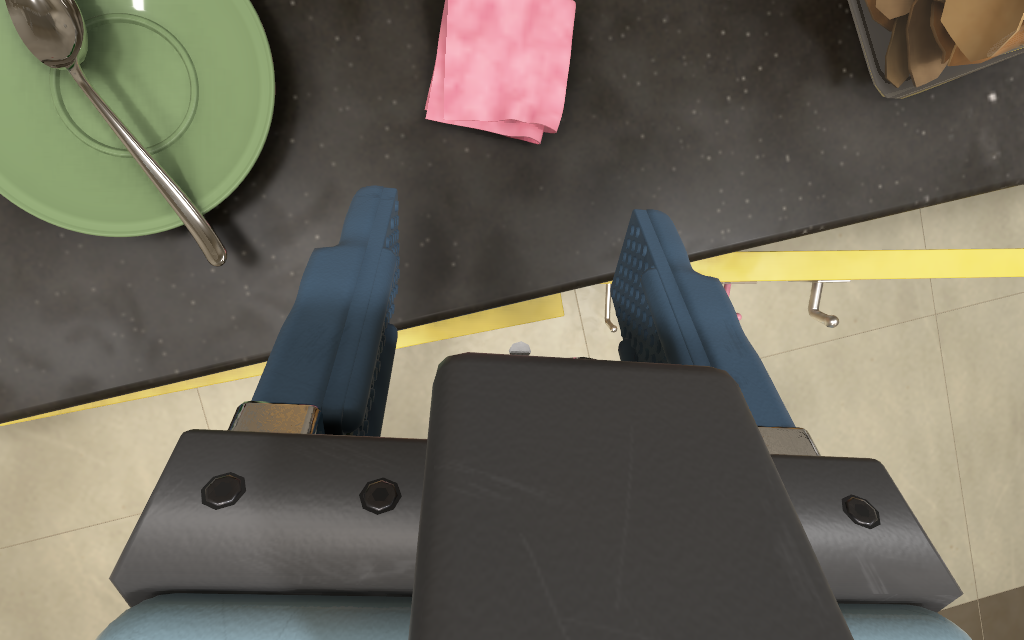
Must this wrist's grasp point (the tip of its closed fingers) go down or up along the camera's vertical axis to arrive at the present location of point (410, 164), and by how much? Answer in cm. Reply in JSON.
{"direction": "up", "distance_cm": 5.1}

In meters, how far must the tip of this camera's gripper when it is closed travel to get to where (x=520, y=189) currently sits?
0.120

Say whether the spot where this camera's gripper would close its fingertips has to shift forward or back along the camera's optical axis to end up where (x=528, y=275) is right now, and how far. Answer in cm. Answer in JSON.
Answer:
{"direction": "forward", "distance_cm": 11.7}

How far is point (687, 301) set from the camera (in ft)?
0.394

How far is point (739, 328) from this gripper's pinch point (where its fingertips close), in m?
0.066

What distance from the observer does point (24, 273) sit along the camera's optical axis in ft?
0.825

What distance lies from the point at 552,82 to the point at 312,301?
0.615 ft

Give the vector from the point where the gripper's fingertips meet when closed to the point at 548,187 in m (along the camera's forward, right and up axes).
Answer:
(0.115, 0.017, 0.042)

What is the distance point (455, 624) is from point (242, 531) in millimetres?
36

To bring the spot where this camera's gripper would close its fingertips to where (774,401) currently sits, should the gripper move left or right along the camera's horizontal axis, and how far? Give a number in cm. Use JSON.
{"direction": "right", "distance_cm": 4.6}

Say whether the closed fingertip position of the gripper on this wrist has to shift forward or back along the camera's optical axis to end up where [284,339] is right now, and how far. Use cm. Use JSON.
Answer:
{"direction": "back", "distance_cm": 5.8}

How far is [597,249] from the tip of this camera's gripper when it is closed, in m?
0.127

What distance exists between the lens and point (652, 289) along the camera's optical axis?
0.125m

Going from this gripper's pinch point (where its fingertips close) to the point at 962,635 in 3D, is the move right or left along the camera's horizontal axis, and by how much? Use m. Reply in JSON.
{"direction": "right", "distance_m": 0.050}

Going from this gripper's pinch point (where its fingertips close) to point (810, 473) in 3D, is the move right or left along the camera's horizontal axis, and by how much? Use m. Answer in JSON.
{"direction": "right", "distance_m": 0.041}

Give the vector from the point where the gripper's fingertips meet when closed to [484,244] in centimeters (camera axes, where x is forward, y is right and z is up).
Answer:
(11.4, -1.3, 1.5)

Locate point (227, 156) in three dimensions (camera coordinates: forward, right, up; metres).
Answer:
(0.242, -0.121, 0.069)

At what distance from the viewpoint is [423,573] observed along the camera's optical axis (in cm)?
4.0

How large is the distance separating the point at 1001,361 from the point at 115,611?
1814 millimetres

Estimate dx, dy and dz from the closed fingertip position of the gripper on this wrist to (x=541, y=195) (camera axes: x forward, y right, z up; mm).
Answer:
(115, 14, 38)
